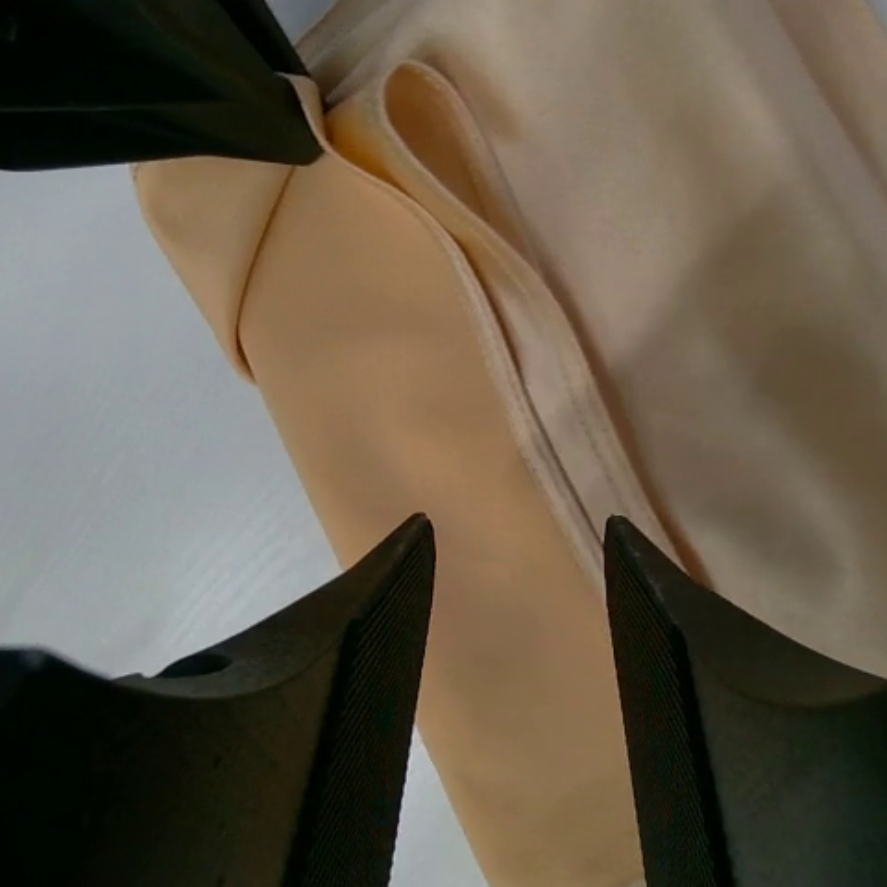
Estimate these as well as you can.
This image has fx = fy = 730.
<question>Find the depth of the layered napkin at (765, 278). Use centimetres.</question>
<answer>16.3cm from the camera.</answer>
<question>If you want to line up with the layered napkin at (765, 278), is it a left or a right move?</question>
<answer>Right, judging by the image.</answer>
